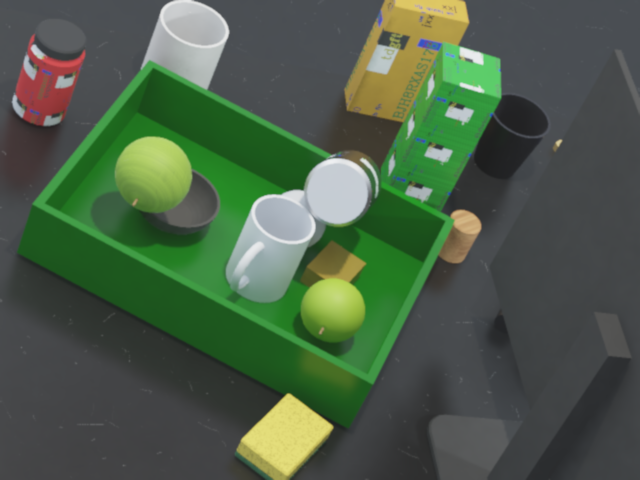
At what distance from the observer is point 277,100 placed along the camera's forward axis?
7.620 feet

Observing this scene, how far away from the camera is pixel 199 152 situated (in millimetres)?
2204

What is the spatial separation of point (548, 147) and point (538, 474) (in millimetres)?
652

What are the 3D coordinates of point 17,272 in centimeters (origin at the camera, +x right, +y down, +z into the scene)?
(-31.9, 3.4, 198.2)

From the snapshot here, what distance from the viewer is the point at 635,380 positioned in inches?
69.76

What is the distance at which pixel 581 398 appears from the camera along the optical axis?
1816mm

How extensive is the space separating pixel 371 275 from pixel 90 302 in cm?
34.7

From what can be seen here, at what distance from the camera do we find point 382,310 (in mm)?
2121

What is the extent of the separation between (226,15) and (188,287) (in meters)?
2.03

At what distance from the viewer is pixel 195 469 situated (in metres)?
1.88

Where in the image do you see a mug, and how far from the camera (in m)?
(269, 248), 2.009 m

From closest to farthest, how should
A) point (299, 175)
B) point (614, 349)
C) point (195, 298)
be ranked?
1. point (614, 349)
2. point (195, 298)
3. point (299, 175)

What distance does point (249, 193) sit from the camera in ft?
7.16

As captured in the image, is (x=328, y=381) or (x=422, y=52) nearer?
(x=328, y=381)

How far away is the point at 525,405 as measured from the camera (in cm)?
209.6

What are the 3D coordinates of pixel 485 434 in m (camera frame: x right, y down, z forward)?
(0.179, 0.210, 2.031)

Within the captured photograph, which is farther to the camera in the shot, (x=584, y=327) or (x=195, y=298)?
(x=195, y=298)

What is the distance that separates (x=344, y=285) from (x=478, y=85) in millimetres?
287
